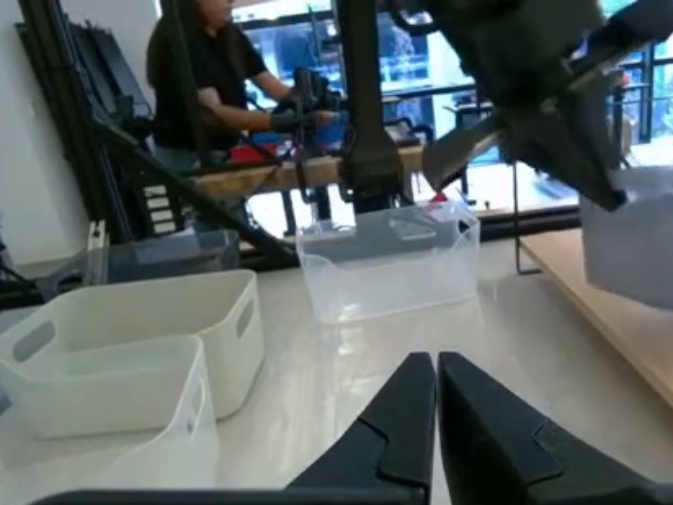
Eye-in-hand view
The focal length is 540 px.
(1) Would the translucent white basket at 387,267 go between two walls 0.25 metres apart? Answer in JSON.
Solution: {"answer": true}
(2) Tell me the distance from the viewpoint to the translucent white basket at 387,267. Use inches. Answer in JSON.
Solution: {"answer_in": 22.4}
